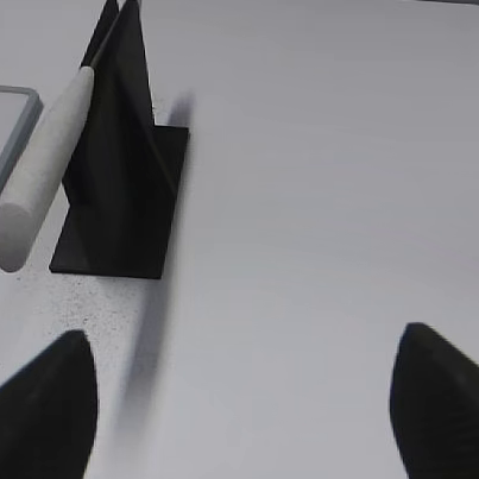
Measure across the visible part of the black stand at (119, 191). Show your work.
Actual size ≈ 16.5 cm
Opposite edges: (106, 274), (143, 50)
Size in the image = sqrt((143 - 106)^2 + (274 - 50)^2) = 227 px
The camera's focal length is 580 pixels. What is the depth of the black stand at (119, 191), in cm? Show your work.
Depth = focal length * actual size / size in the image = 580 * 16.5 / 227 = 42.2 cm
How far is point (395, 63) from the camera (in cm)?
55.4
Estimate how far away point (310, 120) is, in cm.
50.3
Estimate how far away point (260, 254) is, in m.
0.418
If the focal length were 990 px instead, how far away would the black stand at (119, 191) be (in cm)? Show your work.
Depth = focal length * actual size / size in the image = 990 * 16.5 / 227 = 72.0 cm
